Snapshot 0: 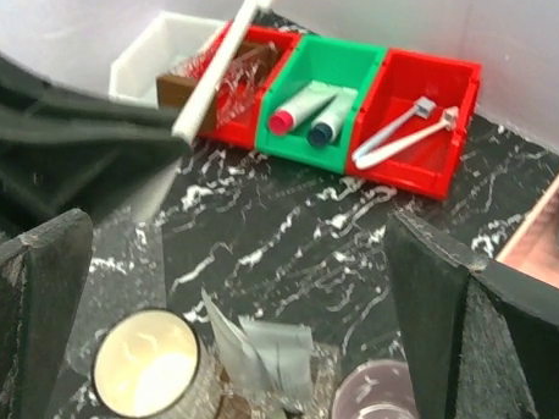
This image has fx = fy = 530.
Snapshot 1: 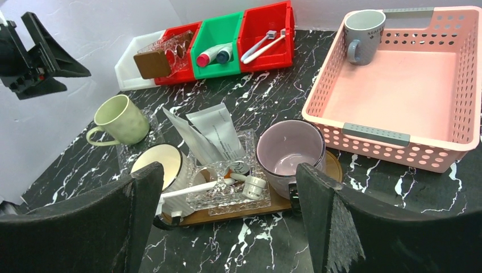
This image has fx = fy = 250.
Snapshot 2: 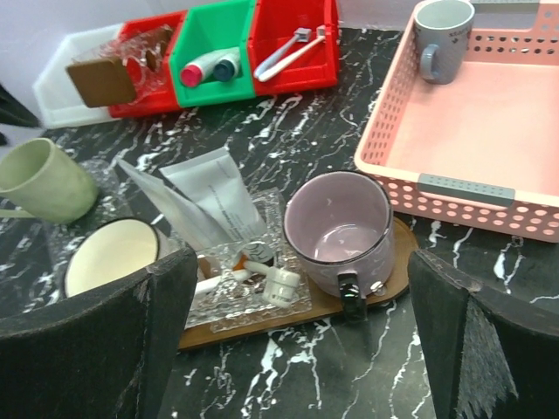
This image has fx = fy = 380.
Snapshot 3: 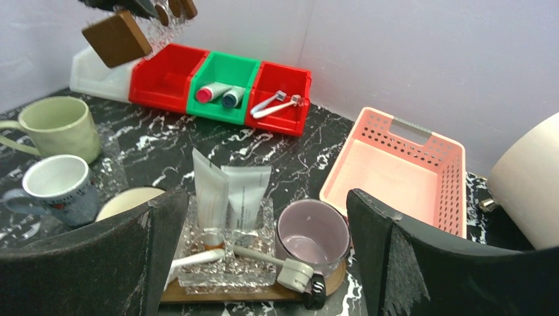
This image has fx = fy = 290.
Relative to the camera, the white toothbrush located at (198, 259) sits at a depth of 10.9 in.
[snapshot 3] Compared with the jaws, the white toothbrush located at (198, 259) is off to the left.
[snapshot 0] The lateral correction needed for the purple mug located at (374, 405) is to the right.
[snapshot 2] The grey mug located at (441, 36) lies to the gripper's right.
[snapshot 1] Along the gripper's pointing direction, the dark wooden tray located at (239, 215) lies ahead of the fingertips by 2.8 in.
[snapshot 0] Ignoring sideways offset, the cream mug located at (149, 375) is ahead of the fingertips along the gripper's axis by 2.2 in.
